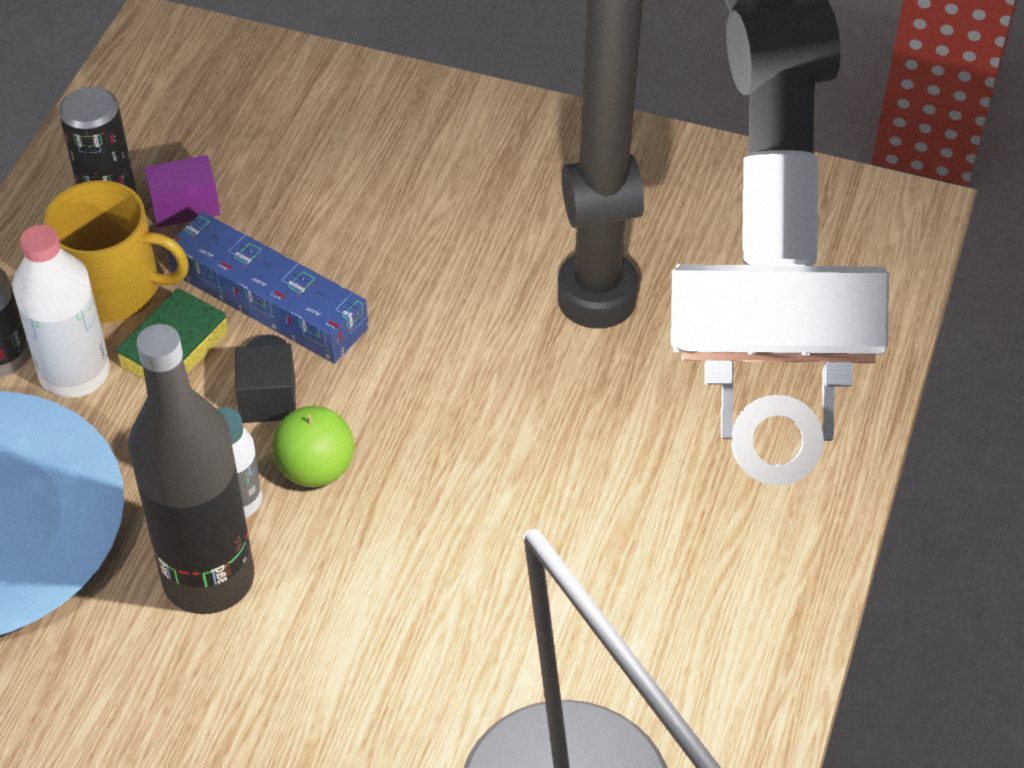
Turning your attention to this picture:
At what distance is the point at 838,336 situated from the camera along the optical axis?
51.18 inches

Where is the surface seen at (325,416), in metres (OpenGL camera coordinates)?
(-0.155, -0.027, -1.695)

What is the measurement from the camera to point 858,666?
7.714 ft

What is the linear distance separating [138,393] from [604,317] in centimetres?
41.6

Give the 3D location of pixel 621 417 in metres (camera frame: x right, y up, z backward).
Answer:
(0.095, -0.029, -1.771)

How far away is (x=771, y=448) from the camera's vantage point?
5.742 feet

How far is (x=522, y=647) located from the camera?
64.08 inches

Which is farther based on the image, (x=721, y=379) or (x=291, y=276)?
(x=291, y=276)

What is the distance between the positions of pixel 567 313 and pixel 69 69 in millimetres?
1392

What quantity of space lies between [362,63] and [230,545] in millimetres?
643

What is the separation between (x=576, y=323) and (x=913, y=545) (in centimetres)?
79.5

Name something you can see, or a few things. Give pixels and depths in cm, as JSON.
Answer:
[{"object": "bottle", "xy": [59, 316], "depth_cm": 170.1}, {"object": "block", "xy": [264, 382], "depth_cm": 173.4}]

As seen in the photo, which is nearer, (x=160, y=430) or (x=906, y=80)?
(x=160, y=430)

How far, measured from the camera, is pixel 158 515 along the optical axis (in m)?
1.546

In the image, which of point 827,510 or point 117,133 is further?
point 117,133

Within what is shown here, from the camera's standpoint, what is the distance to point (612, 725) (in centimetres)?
156.4

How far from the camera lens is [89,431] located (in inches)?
68.57

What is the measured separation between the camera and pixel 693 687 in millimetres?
1605
